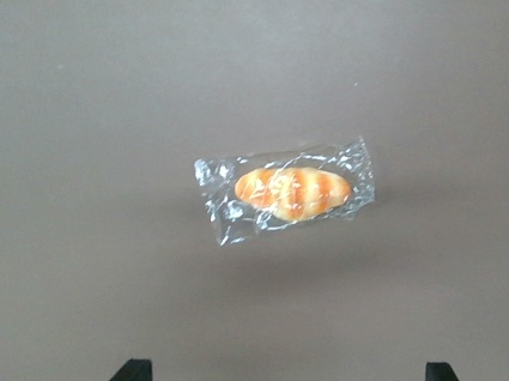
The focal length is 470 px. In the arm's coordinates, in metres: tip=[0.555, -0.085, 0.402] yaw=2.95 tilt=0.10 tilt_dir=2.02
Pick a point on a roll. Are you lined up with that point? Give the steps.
Roll: pixel (290, 192)
Where the gripper would land: (287, 162)
Gap right in the picture ≈ 0.003 m
Gap up in the picture ≈ -0.030 m
Picture right, in the arm's axes = (cos(yaw), sin(yaw)) = (cos(2.95), sin(2.95)) = (-0.982, 0.190)
Picture up, in the arm's axes = (-sin(yaw), cos(yaw)) = (-0.190, -0.982)
Move = gap right × picture right + gap up × picture up = 0.003 × (-0.982, 0.190) + (-0.030) × (-0.190, -0.982) = (0.003, 0.030) m
Target = tip + move = (0.555, -0.085) + (0.003, 0.030) = (0.558, -0.055) m
Length of the move = √(0.003² + 0.030²) = 0.030 m
Lined up (within 0.02 m)? 0.030 ≥ 0.02, so no
